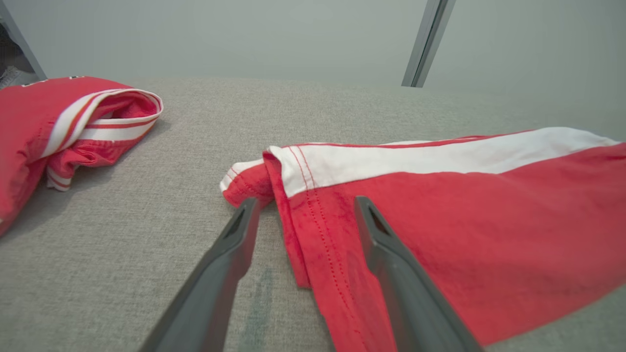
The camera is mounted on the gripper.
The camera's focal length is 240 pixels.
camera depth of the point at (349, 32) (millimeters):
561
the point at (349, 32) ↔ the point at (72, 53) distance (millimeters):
688
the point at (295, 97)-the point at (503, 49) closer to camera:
point at (295, 97)
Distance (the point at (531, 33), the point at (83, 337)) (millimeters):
909
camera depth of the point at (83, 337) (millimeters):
112
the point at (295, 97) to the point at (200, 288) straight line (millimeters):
274
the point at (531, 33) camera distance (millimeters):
555
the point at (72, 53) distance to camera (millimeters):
557
